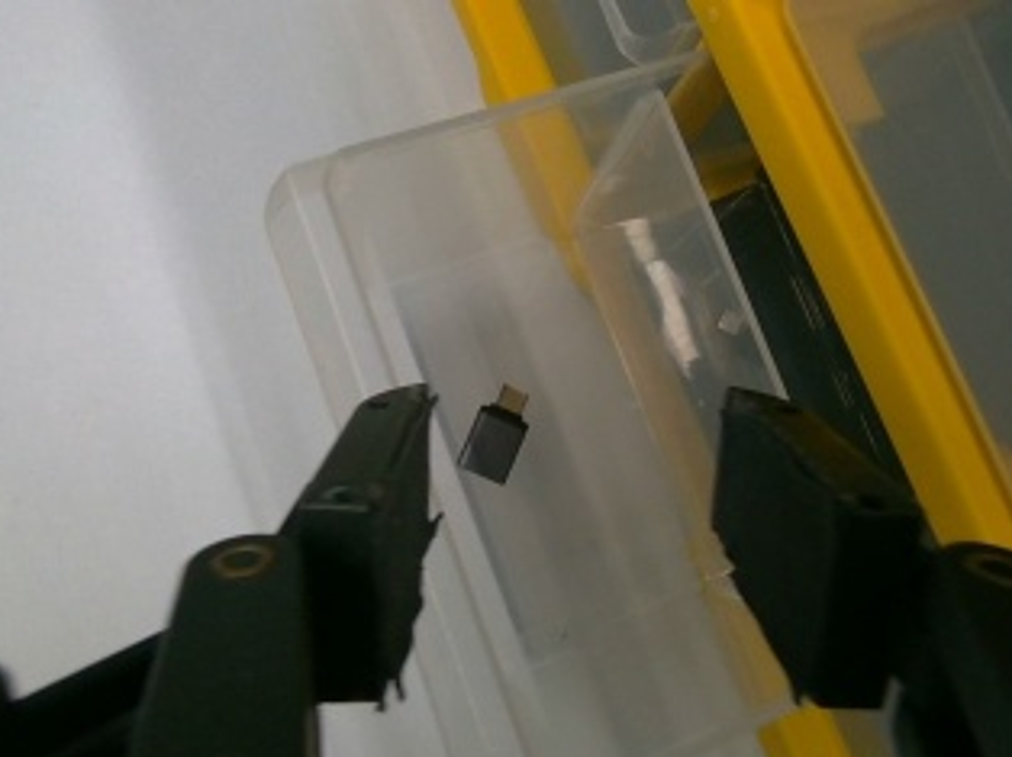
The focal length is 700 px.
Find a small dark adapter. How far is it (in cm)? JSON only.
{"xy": [497, 439], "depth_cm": 19.2}
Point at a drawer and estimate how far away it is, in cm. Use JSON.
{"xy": [533, 243], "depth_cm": 23.6}
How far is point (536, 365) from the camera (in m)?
0.23
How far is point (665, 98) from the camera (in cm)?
13.9
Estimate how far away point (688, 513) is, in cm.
22.7
